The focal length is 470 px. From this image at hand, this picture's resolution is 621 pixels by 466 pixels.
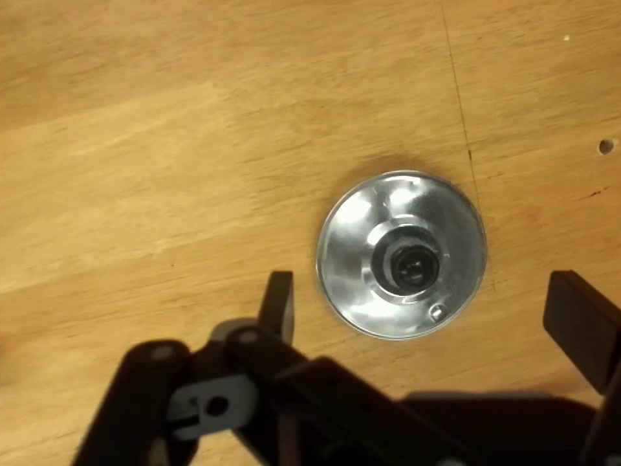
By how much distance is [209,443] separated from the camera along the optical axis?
0.27 m

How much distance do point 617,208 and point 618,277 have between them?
0.04 m

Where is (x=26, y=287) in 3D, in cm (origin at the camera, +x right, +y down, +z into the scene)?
(-14.5, 2.8, 25.3)

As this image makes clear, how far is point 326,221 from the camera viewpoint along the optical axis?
0.809 ft

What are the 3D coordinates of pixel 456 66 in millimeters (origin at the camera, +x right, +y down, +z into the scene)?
(76, -86, 242)

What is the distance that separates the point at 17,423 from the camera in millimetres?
266

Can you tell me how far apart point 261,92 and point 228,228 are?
7.2 cm

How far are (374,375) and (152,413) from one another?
201 mm

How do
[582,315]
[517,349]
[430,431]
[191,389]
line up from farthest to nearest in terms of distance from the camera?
[517,349] > [582,315] > [191,389] > [430,431]

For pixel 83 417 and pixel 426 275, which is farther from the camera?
pixel 83 417

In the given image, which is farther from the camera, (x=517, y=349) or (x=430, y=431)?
(x=517, y=349)

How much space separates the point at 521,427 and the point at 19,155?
0.817 ft

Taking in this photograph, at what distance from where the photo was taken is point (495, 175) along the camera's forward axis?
254 millimetres

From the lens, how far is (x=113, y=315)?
257 millimetres

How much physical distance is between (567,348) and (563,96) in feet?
0.53

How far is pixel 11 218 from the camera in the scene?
9.68 inches

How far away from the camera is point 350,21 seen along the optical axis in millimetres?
236

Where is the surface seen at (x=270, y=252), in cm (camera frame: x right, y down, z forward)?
(-2.1, 1.0, 25.5)

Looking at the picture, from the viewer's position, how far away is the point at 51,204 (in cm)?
24.6

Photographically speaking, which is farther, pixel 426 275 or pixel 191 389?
pixel 426 275

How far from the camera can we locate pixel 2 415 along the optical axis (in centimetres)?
26.5

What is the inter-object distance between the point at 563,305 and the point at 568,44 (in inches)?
6.52

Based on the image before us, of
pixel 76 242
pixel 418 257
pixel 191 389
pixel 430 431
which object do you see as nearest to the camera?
pixel 430 431
